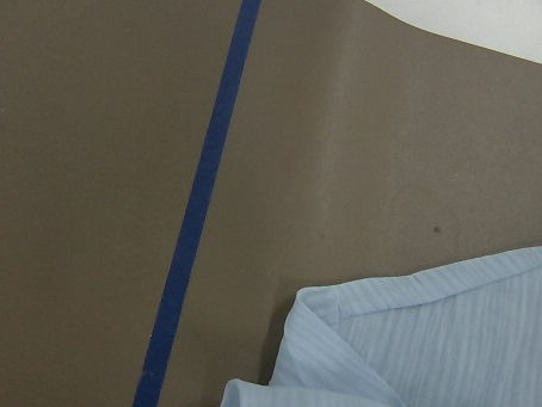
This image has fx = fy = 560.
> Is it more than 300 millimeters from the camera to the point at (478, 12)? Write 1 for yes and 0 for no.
1
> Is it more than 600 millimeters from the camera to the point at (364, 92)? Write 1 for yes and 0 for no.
0
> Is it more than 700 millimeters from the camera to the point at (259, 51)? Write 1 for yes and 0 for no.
0
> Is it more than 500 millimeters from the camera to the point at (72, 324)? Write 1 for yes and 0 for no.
0
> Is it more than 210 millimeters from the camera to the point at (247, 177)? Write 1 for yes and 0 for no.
1
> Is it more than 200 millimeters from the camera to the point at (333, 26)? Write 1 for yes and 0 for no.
1
